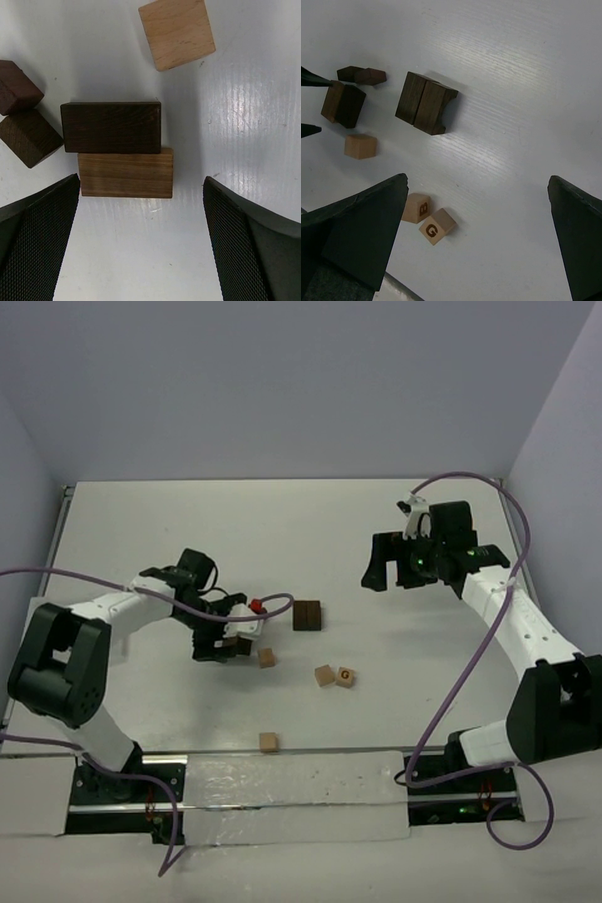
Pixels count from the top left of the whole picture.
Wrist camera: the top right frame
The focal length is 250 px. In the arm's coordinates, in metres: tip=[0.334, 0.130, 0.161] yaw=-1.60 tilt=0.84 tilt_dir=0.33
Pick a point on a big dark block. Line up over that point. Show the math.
Big dark block: pixel (425, 102)
Where the gripper would land: (529, 152)
Gap right in the image ≈ -0.119 m
Gap up in the image ≈ 0.059 m
Image right, in the arm's axes = (cos(yaw), sin(yaw)) = (cos(-1.60), sin(-1.60)) = (-0.029, -1.000)
Image up, in the arm's axes = (-sin(yaw), cos(yaw)) = (1.000, -0.029)
Move = gap right * image right + gap up * image up = -0.119 * (-0.029, -1.000) + 0.059 * (1.000, -0.029) = (0.062, 0.117) m
New position = tip + move = (0.334, 0.130) + (0.062, 0.117) = (0.396, 0.247) m
Length of the move = sqrt(0.062^2 + 0.117^2) = 0.132 m
Lined up before moving (within 0.02 m)? 0.132 >= 0.02, so no
